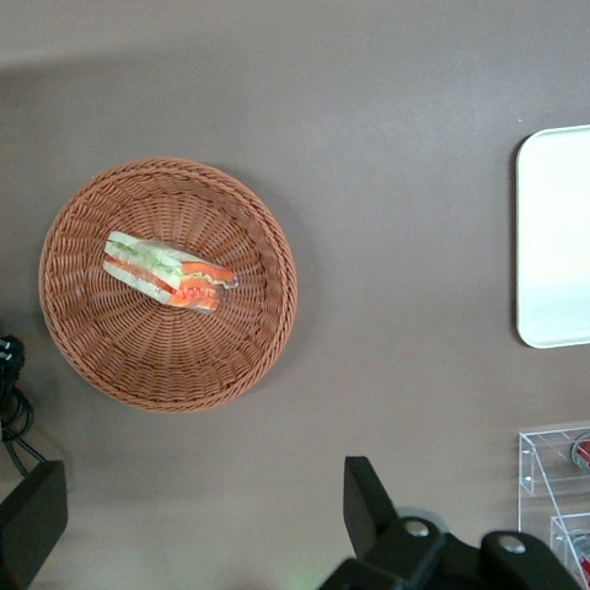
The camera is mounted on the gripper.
Operator: Quick check: width of the round reddish-brown wicker basket?
[A] 28.9 cm
[B] 19.4 cm
[C] 13.0 cm
[D] 43.0 cm
Robot: A
